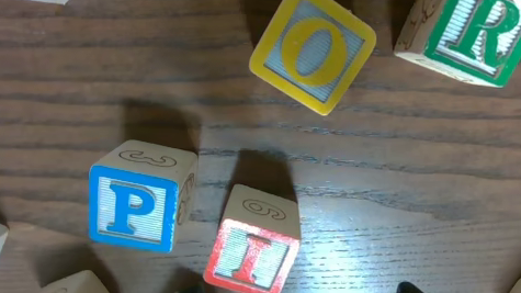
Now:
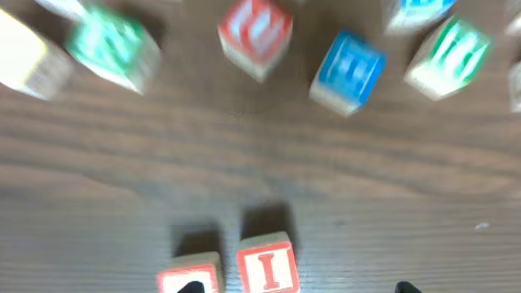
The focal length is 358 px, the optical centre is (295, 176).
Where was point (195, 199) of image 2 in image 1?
[511, 218]
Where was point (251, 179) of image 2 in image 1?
out of view
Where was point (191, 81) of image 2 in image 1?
out of view
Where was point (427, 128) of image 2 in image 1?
out of view
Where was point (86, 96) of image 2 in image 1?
[377, 91]
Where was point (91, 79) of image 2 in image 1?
[386, 65]
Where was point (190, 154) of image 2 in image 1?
[514, 163]
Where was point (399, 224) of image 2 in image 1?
out of view
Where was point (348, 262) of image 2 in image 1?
out of view
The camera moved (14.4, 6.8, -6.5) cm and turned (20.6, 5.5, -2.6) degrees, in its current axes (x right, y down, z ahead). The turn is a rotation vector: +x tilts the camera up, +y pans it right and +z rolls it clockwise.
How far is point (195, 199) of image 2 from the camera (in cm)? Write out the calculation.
Same point in image 1: (511, 218)
Lens distortion: small
Without the rotation = (511, 218) rotated by (-20.6, -5.5, 2.6) degrees = (483, 364)
Parallax in x = 483 - 195 = 288 px
Pixels from centre = 483 - 295 = 188 px
Depth = (focal length * move right - pixels from centre * move ahead) / parallax = (358 * 14.4 - 188 * (-6.5)) / 288 = (5155.2 - (-1222)) / 288 = 6377.2 / 288 = 22.1 cm
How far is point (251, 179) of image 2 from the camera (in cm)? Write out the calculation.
Same point in image 1: out of view, so can't triangulate
Depth by eye: about 22.3 cm
